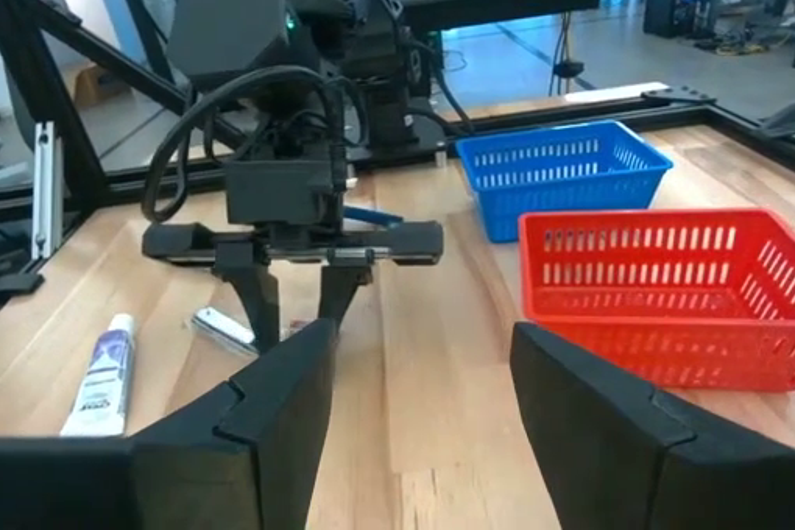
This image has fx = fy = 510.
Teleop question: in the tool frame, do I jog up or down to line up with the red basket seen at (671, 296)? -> Move down.
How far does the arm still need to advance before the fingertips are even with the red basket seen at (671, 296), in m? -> 0.206m in the pointing direction.
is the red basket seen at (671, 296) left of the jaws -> no
